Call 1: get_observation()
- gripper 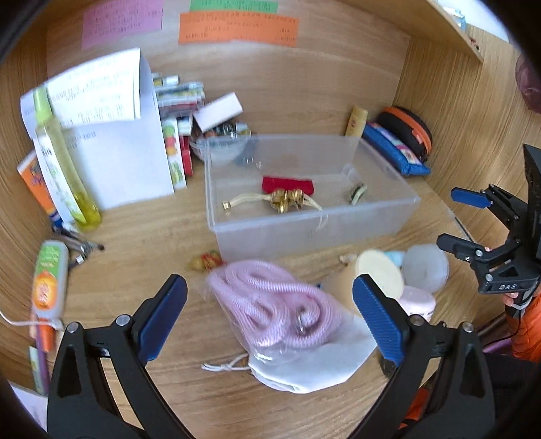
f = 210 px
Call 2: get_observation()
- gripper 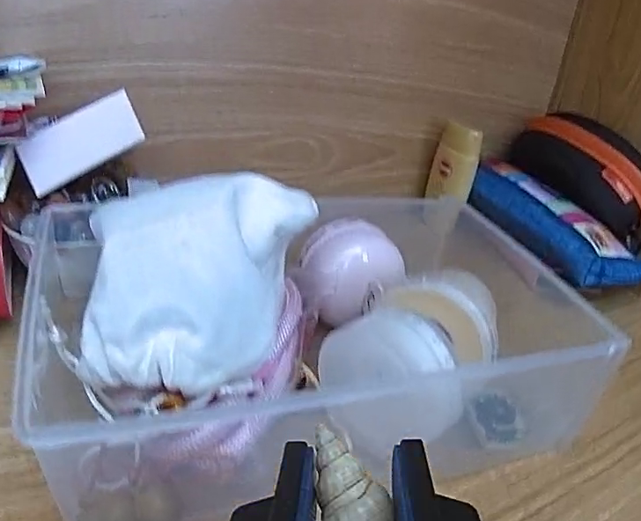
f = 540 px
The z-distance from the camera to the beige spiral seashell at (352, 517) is 4.1 inches.
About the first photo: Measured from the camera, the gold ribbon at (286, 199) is 10.3 inches away.
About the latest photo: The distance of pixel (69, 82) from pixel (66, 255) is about 5.2 inches.
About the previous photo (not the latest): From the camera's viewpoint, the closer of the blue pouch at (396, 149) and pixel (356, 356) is pixel (356, 356).
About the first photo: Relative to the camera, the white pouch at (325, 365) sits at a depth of 4.1 inches.
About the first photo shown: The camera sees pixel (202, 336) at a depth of 6.5 inches.
